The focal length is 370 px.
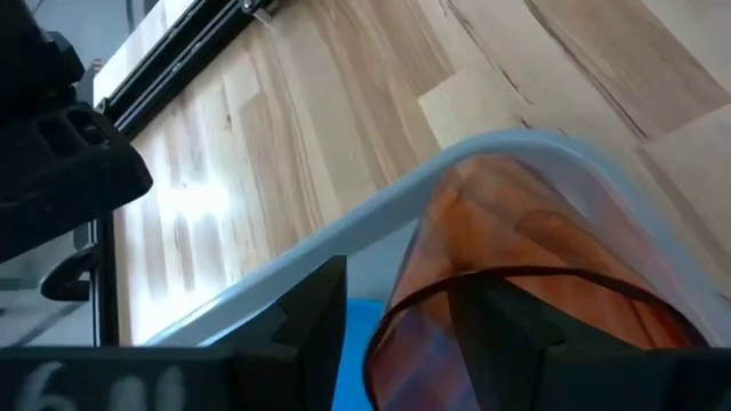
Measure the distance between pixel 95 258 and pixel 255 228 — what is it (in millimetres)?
250

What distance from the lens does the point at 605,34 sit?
0.673 ft

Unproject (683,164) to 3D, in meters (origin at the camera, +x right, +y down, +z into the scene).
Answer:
(0.152, -0.021, 0.177)

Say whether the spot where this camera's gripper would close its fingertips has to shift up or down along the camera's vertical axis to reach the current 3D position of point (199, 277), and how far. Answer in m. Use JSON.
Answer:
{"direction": "down", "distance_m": 0.048}

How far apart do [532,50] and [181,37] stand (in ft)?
1.286

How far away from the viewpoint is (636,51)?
196 millimetres

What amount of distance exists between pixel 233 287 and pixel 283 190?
9.0 centimetres

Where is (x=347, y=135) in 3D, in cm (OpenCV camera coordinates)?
(-1.6, -5.7, 29.1)

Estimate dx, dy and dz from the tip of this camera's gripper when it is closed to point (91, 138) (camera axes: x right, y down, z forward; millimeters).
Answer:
(-105, -43, 17)

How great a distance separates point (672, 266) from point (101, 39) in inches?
148.81

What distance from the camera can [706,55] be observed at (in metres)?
0.180

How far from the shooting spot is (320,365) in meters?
0.070

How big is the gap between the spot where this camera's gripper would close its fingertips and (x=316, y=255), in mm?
169

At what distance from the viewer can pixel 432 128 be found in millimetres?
251

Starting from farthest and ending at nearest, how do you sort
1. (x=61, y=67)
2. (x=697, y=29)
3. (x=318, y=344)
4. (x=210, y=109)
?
(x=210, y=109) > (x=697, y=29) > (x=61, y=67) > (x=318, y=344)

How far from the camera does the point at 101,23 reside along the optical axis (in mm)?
2948

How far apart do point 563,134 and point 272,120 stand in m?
0.242

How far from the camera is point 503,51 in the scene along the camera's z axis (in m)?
0.235

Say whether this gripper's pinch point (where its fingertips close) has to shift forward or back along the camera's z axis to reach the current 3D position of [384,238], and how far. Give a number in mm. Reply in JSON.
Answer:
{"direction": "forward", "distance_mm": 147}

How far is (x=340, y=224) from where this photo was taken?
255 millimetres

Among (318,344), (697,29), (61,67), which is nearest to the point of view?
(318,344)

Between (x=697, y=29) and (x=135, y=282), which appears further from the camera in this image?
(x=135, y=282)

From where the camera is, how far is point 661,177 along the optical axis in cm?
18.0

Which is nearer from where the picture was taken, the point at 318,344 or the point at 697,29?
the point at 318,344

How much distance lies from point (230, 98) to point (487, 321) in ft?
1.230

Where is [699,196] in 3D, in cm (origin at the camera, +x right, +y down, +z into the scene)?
(15.5, -0.5, 17.1)

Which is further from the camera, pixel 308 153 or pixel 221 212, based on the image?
pixel 221 212
